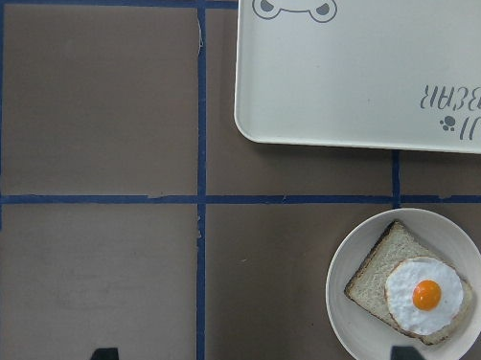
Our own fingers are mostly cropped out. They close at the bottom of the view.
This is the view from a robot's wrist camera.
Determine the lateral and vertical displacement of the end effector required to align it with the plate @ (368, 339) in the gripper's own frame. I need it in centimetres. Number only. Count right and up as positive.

(+16.7, -15.1)

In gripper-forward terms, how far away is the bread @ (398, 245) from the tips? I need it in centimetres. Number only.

36.5

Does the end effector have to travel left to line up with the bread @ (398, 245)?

no

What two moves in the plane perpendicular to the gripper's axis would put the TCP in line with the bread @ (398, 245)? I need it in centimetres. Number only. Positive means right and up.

(+19.9, -3.8)

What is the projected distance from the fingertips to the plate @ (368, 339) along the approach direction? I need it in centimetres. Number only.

35.8

